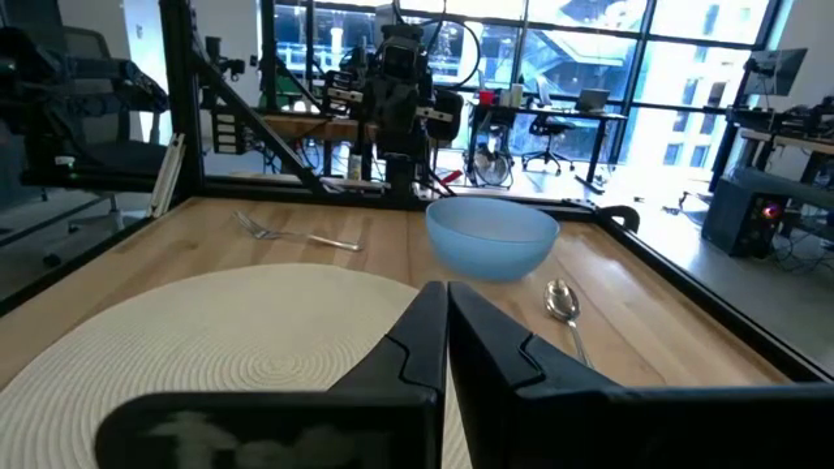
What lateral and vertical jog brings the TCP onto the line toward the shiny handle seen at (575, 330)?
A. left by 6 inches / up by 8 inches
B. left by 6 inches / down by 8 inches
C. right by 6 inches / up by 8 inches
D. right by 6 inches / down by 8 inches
D.
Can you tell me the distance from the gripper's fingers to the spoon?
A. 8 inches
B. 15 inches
B.
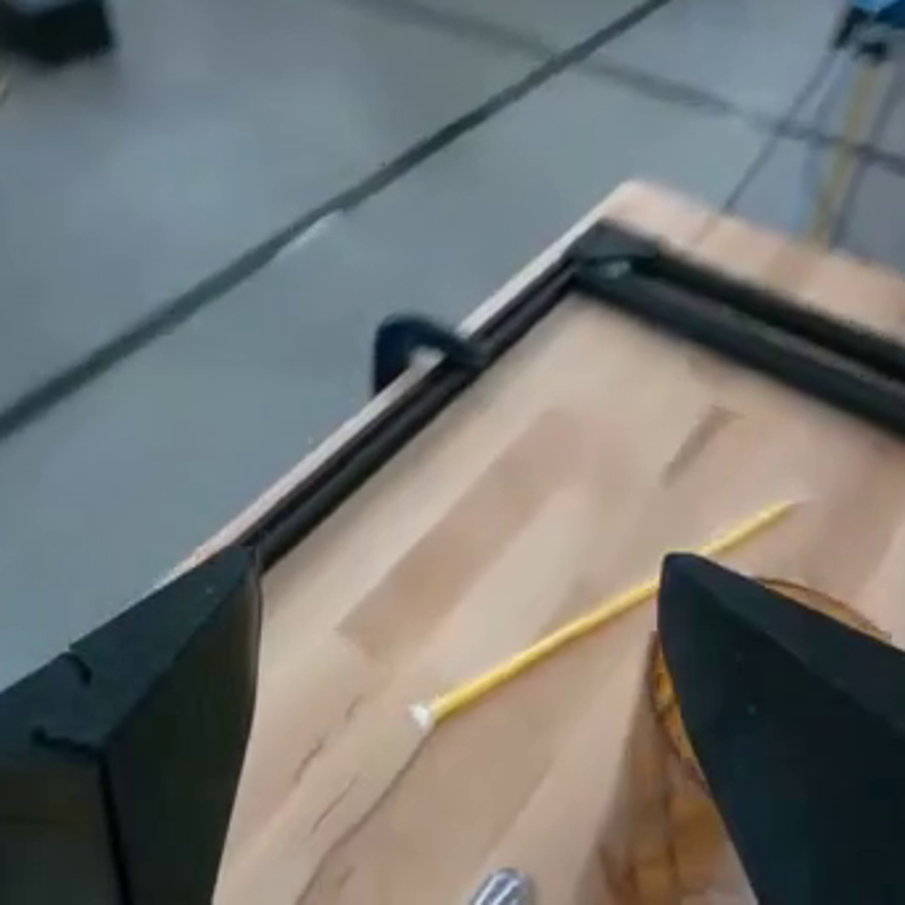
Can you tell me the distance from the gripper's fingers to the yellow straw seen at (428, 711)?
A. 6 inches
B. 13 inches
B.
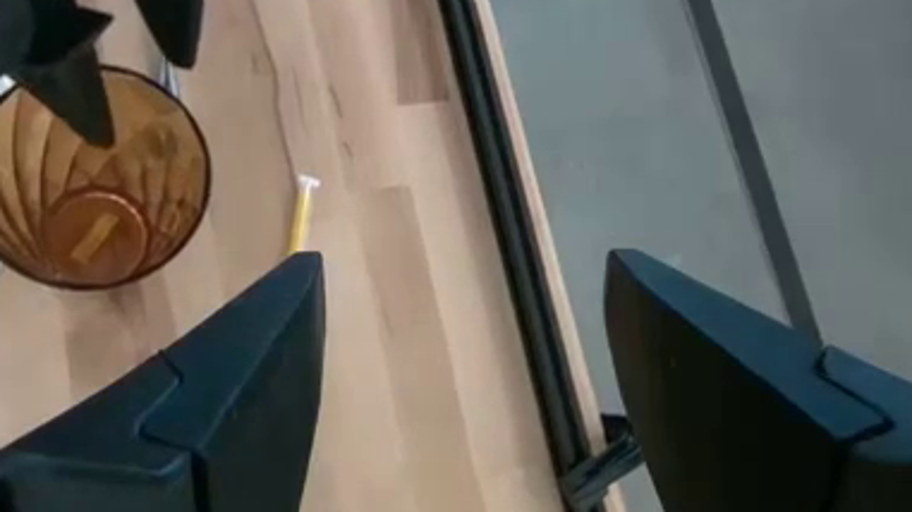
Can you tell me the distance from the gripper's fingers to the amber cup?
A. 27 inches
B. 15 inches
B.
